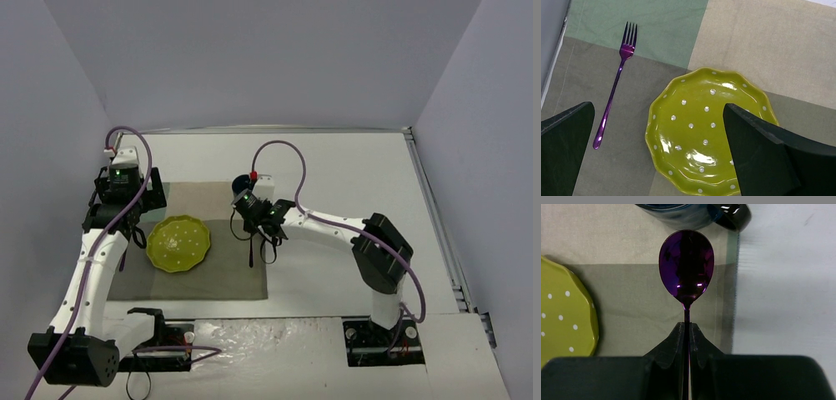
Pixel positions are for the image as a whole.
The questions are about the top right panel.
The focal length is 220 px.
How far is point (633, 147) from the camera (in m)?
0.35
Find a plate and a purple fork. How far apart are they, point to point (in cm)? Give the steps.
Plate: pixel (711, 134), depth ≈ 33.4 cm
Purple fork: pixel (627, 50), depth ≈ 35.7 cm
Offset across the image ≈ 18.7 cm
Depth offset = 35.7 − 33.4 = 2.3 cm
Distance = √(offset across the image² + depth offset²) = √(18.7² + 2.3²) = 18.8 cm
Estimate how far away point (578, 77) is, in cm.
36.1
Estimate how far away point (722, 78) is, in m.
0.33
